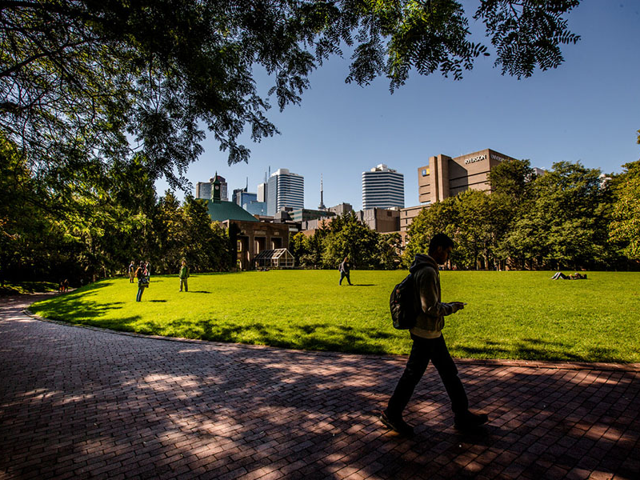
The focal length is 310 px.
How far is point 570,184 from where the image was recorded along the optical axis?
41676 millimetres

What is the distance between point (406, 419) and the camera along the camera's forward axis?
3981 mm

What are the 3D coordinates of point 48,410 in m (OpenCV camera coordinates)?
(-3.94, 2.47, 4.49)

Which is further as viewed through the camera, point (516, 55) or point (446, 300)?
point (446, 300)

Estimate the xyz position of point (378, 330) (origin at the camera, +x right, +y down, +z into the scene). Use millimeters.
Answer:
(1605, 2504, 8630)

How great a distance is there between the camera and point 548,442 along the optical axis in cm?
339

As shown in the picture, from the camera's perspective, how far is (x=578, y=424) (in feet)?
12.3

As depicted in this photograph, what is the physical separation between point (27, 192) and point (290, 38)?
7197 mm

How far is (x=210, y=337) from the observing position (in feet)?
28.5

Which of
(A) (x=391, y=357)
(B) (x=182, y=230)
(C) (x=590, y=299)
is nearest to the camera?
(A) (x=391, y=357)

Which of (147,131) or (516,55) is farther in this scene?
(147,131)

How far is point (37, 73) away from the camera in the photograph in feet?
20.4

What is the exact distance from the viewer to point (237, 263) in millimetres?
70124

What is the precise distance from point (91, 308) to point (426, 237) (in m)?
42.8

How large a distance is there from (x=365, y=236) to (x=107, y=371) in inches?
2085

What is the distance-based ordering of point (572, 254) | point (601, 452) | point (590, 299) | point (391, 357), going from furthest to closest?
point (572, 254)
point (590, 299)
point (391, 357)
point (601, 452)

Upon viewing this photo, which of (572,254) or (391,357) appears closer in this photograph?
(391,357)

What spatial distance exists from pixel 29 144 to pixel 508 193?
61877 millimetres

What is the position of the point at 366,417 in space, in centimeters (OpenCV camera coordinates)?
(60, 230, 404)

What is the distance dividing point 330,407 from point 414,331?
1801mm

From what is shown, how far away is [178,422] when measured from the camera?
4.01 metres

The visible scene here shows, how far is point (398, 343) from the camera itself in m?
7.36

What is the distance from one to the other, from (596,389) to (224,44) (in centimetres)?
789
